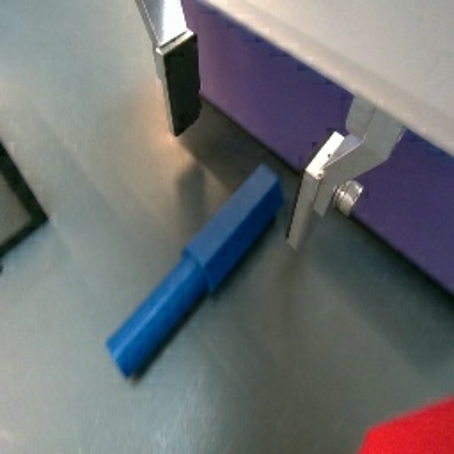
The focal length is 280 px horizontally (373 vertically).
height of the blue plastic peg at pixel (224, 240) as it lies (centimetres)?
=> 2.0 cm
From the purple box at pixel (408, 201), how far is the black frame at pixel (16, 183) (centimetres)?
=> 18.8 cm
